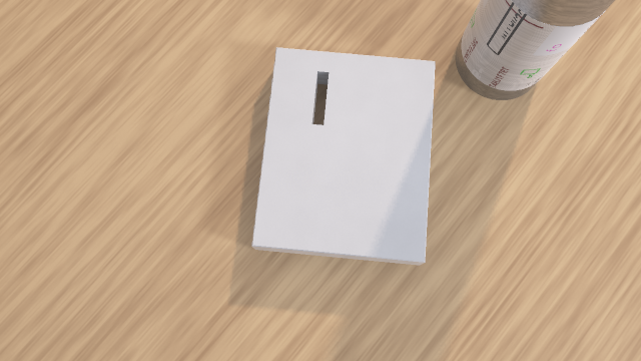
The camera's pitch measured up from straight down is 13 degrees.
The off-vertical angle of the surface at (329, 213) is 90 degrees.
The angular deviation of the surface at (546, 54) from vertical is 0 degrees.
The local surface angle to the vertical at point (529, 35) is 0 degrees.
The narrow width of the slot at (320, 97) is 0.007 m.
